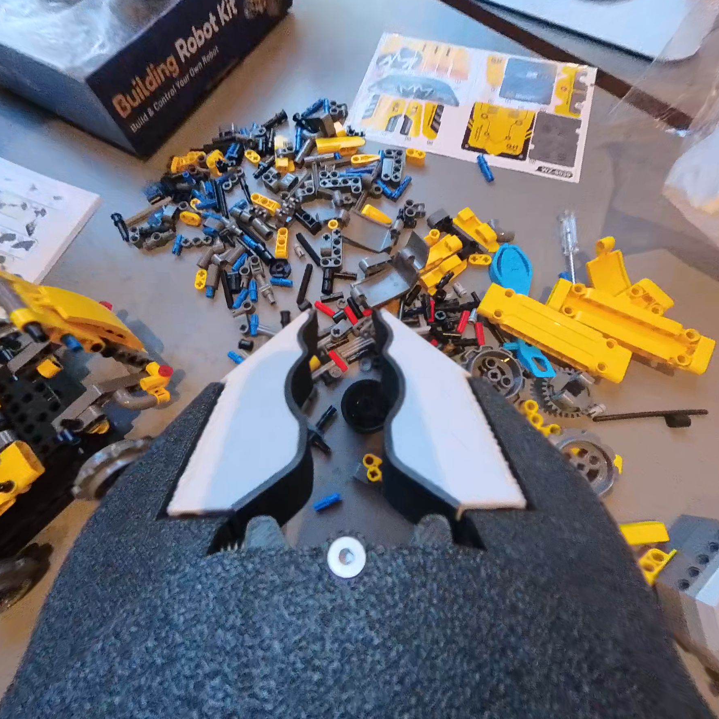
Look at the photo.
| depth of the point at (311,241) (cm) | 24 |
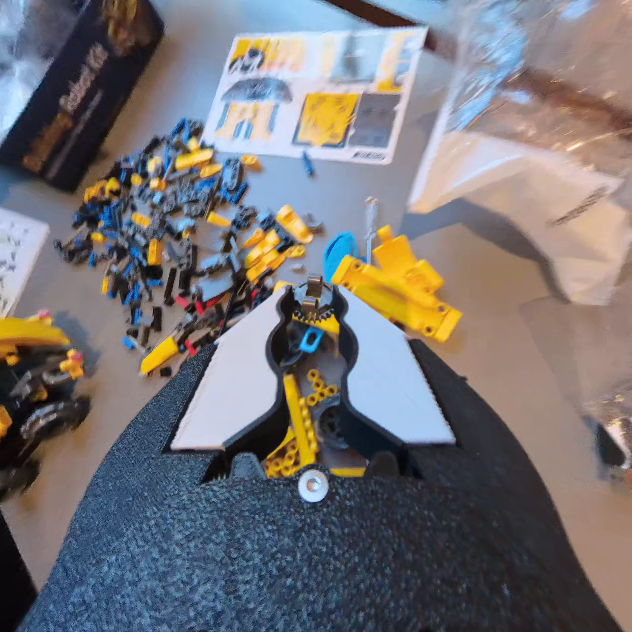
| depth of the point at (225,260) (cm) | 22 |
